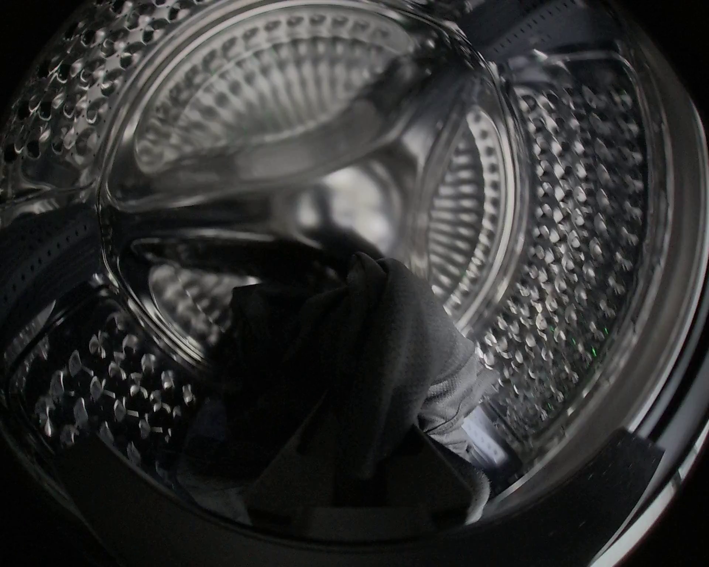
Operator: What's the range from the camera to the surface at (185, 365)?
A. 5.9 inches
B. 11.4 inches
Robot: A. 5.9 inches
